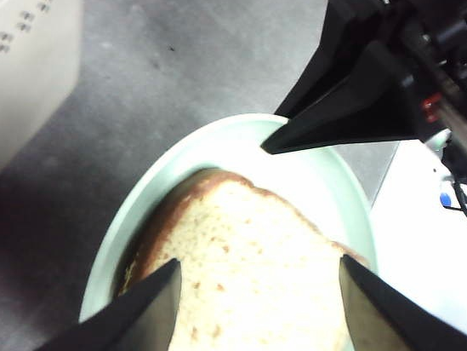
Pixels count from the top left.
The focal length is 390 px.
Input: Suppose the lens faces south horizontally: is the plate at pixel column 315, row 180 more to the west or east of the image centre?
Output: West
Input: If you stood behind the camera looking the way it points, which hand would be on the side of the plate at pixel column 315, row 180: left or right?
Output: Right
